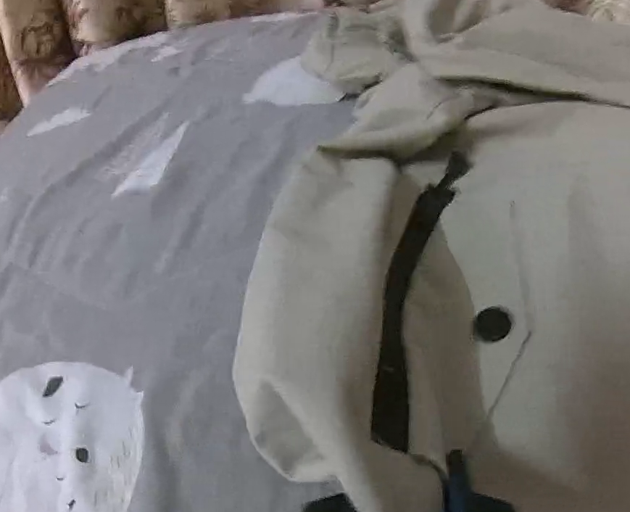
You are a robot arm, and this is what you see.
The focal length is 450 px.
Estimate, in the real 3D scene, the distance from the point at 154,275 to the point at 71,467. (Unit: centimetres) 9.6
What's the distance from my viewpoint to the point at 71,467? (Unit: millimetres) 143
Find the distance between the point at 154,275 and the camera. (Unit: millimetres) 206
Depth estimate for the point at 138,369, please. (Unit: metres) 0.170
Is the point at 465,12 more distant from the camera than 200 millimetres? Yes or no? yes
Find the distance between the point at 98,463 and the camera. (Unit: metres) 0.143
